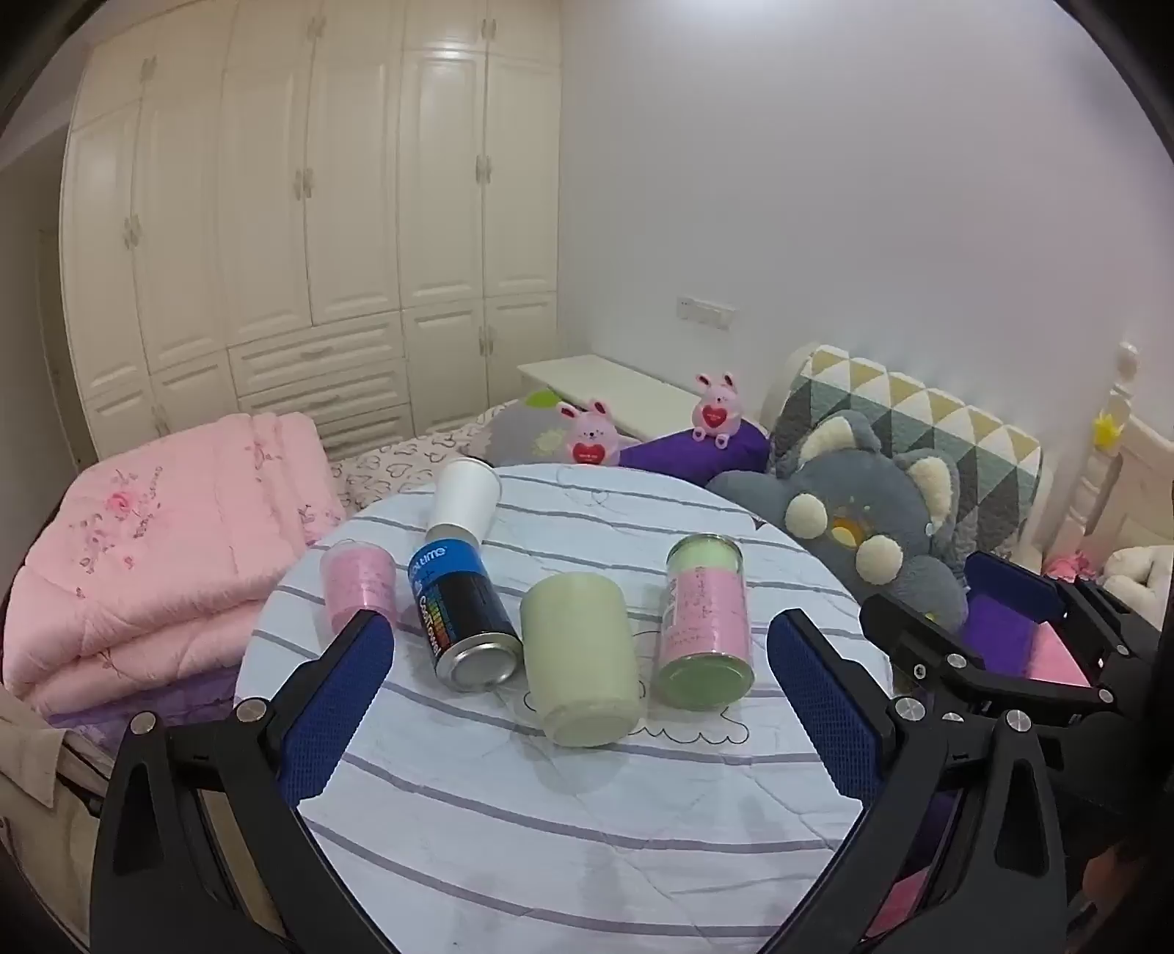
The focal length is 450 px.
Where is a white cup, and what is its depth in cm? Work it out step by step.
Position in the image: (464, 500)
Edge pixels: (433, 497), (496, 506)
Apparent size = sqrt((496 - 433)**2 + (506 - 497)**2) = 64 px
Physical size ~ 6.3 cm
Depth = focal length * physical size / apparent size = 450 * 6.3 / 64 = 44.3 cm
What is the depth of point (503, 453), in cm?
133.3
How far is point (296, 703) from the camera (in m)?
0.067
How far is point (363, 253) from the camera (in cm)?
153.0
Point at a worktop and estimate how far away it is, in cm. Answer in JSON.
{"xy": [588, 823], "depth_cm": 21.2}
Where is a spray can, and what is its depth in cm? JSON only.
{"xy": [467, 613], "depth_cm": 29.1}
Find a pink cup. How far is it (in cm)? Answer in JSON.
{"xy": [358, 584], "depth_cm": 31.4}
